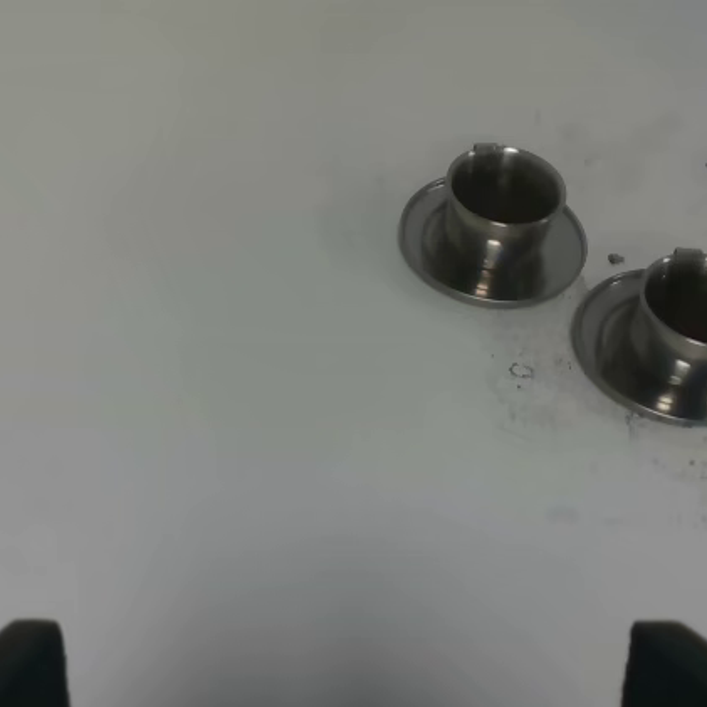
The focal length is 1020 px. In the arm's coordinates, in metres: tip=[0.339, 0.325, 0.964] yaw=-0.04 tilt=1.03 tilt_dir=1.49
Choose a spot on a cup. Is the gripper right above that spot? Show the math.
Cup: at (702, 313)
Spot straight below the gripper: below the picture
Gap right in the picture ≈ 0.185 m
Gap up in the picture ≈ 0.257 m
Picture right, in the arm's axes = (cos(yaw), sin(yaw)) = (cos(-0.04), sin(-0.04)) = (0.999, -0.040)
Picture up, in the arm's axes = (-sin(yaw), cos(yaw)) = (0.040, 0.999)
Move = gap right · picture right + gap up · picture up = 0.185 · (0.999, -0.040) + 0.257 · (0.040, 0.999) = (0.195, 0.249) m
Goal = tip + move = (0.339, 0.325) + (0.195, 0.249) = (0.534, 0.574) m
Distance to move = √(0.195² + 0.249²) = 0.316 m
Lined up (within 0.02 m)? 0.316 ≥ 0.02, so no
